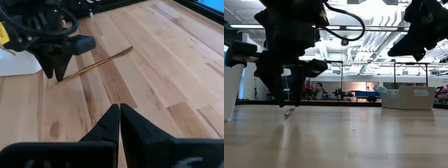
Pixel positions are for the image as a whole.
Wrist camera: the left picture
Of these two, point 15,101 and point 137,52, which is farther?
point 137,52

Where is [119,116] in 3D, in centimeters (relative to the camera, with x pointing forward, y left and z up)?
(8.5, -0.4, -1.8)

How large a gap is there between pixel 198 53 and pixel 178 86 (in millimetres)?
121

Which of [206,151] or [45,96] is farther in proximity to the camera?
[45,96]

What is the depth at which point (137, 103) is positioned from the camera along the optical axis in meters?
0.284

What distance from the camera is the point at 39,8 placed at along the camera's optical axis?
232 mm

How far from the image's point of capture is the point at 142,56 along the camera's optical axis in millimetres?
374

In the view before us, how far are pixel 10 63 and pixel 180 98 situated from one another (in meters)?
0.378

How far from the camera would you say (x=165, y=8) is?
1.776 feet

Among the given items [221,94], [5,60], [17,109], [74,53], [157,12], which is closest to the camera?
[74,53]

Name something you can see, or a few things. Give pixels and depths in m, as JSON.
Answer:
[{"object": "slim gold utensil", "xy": [97, 61], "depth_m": 0.381}]

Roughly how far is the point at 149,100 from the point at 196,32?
268mm

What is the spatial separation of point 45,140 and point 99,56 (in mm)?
237

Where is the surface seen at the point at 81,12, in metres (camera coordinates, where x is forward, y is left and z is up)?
(0.558, 0.112, 0.266)

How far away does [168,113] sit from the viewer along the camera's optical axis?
0.263m

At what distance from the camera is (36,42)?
0.264 meters

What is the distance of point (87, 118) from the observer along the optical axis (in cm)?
27.2

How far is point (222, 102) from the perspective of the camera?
0.267 meters
